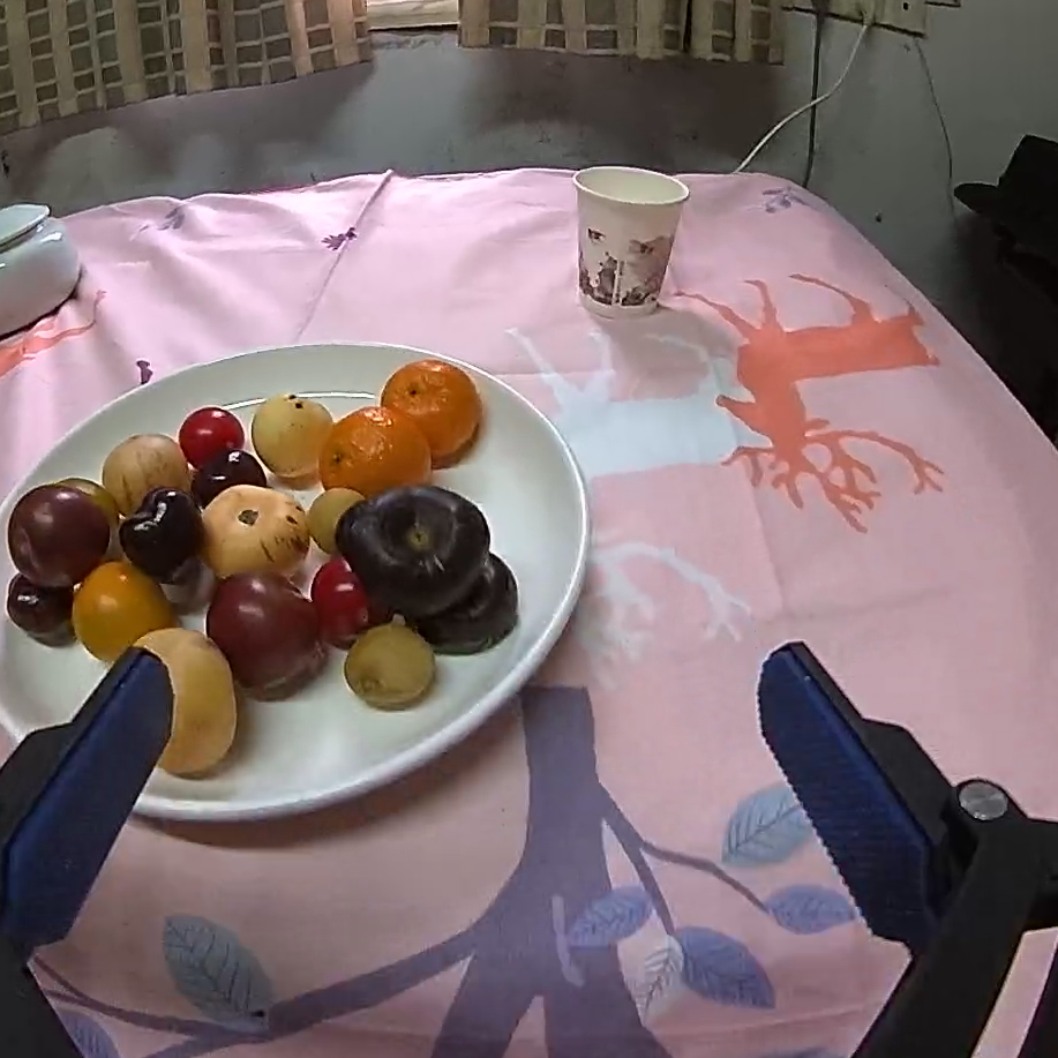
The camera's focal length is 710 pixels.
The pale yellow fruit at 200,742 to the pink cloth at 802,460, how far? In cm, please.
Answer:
27.9 centimeters.
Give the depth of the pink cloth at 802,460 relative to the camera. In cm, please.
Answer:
31.0 centimeters.
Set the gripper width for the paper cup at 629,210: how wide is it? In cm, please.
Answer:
5.8 centimeters.
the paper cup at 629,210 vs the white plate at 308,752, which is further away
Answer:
The paper cup.
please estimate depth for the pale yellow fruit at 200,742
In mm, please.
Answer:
190 millimeters.
